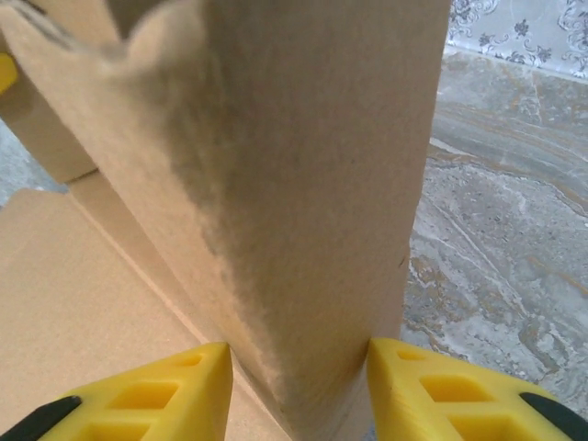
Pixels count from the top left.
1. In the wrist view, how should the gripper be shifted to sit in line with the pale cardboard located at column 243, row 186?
7 millimetres to the left; 57 millimetres up
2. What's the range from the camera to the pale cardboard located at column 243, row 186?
42 millimetres
